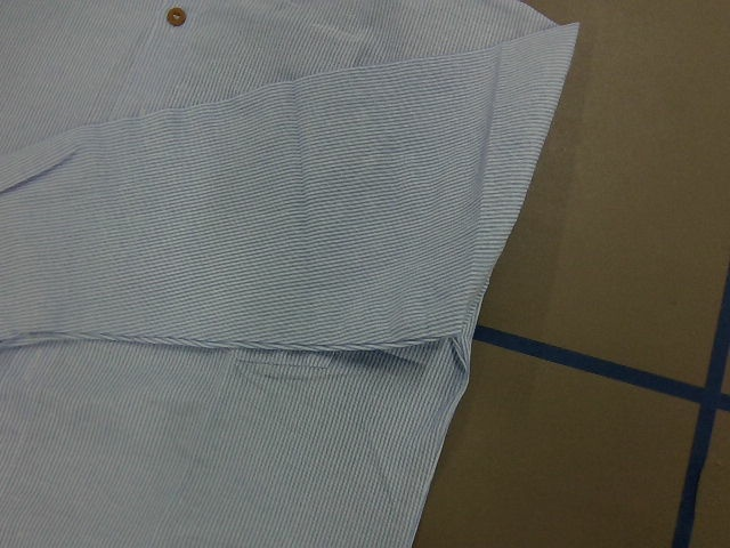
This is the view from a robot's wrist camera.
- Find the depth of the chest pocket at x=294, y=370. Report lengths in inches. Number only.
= 13.0
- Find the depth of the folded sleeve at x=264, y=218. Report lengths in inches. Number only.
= 13.6
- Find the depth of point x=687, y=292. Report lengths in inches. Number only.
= 13.3
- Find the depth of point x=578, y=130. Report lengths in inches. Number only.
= 13.9
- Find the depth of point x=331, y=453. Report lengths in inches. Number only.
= 12.8
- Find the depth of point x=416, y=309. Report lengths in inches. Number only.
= 12.1
